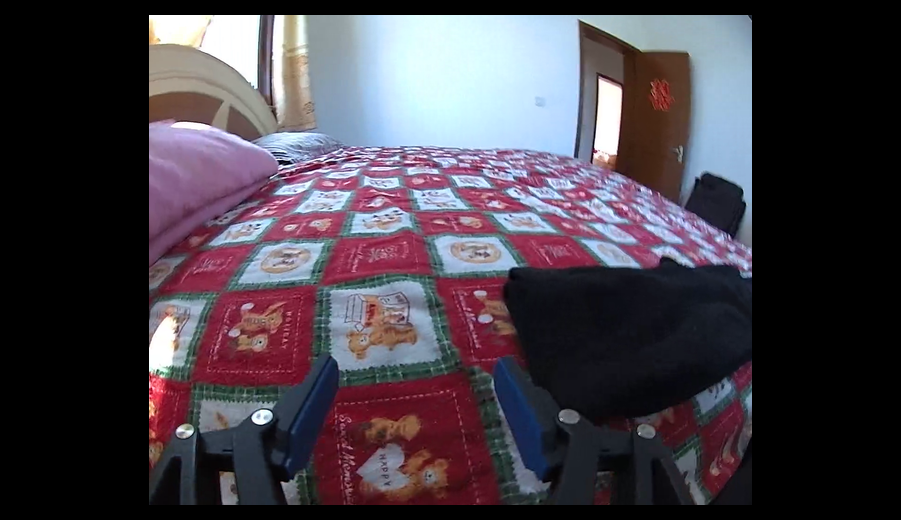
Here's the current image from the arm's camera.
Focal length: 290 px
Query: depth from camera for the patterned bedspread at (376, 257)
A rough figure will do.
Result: Around 267 mm
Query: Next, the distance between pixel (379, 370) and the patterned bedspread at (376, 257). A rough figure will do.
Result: Around 128 mm
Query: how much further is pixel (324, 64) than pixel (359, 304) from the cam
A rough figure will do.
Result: Around 1588 mm
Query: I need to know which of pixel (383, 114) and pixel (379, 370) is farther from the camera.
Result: Pixel (383, 114)
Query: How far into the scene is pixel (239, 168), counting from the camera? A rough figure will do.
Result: Around 418 mm
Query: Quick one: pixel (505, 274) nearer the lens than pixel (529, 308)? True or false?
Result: False
